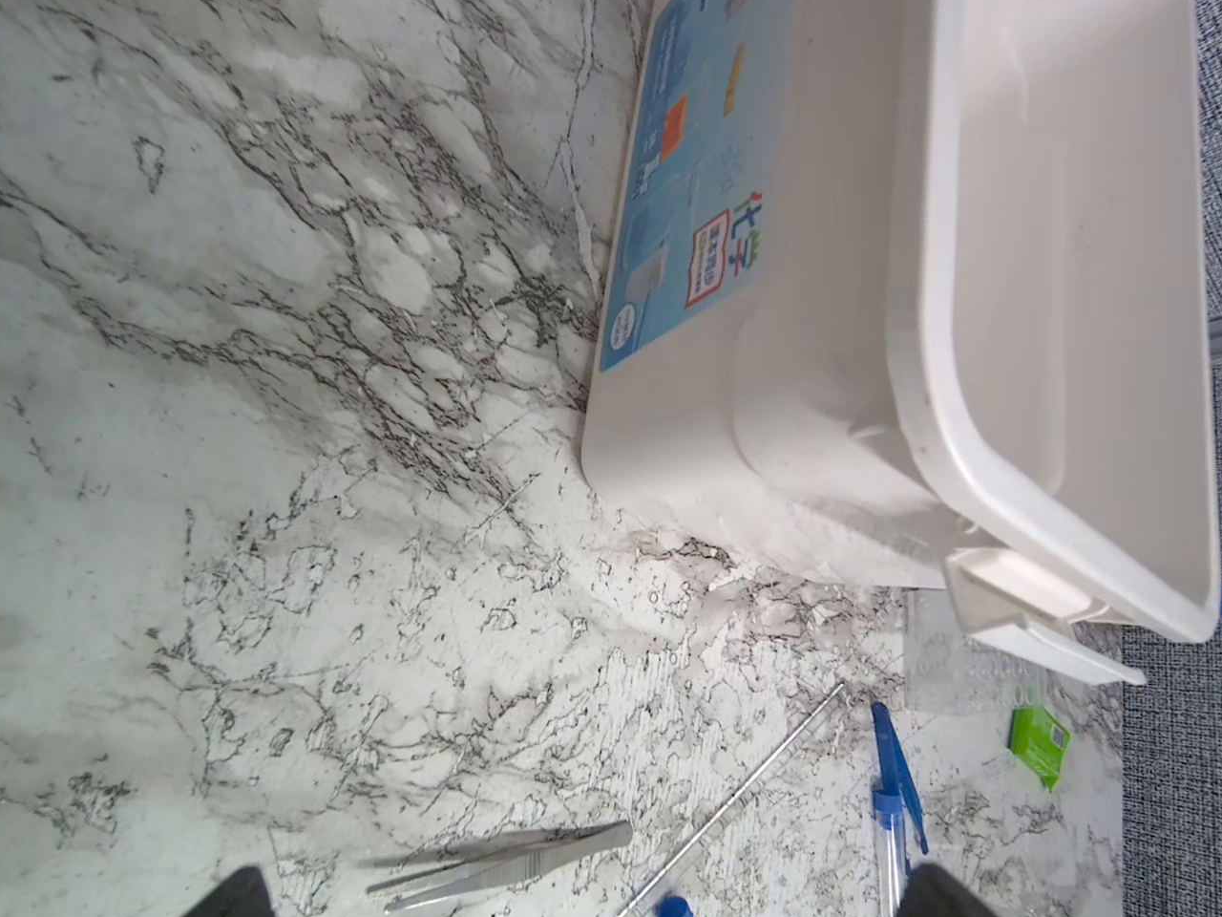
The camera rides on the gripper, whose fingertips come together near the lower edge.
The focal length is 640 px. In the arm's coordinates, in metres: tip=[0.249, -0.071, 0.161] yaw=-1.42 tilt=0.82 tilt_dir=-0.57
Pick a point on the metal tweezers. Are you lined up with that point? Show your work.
Metal tweezers: pixel (514, 863)
Going straight down, the gripper lands at: (312, 744)
Gap right in the image: about 0.079 m
Gap up in the image: about -0.052 m
Image right, in the arm's axes = (cos(yaw), sin(yaw)) = (cos(-1.42), sin(-1.42)) = (0.150, -0.989)
Image up, in the arm's axes = (-sin(yaw), cos(yaw)) = (0.989, 0.150)
Move = gap right * image right + gap up * image up = 0.079 * (0.150, -0.989) + (-0.052) * (0.989, 0.150) = (-0.040, -0.086) m
New position = tip + move = (0.249, -0.071) + (-0.040, -0.086) = (0.209, -0.157) m
Distance to move = sqrt((-0.040)^2 + (-0.086)^2) = 0.095 m
Lined up (within 0.02 m)? 0.095 >= 0.02, so no
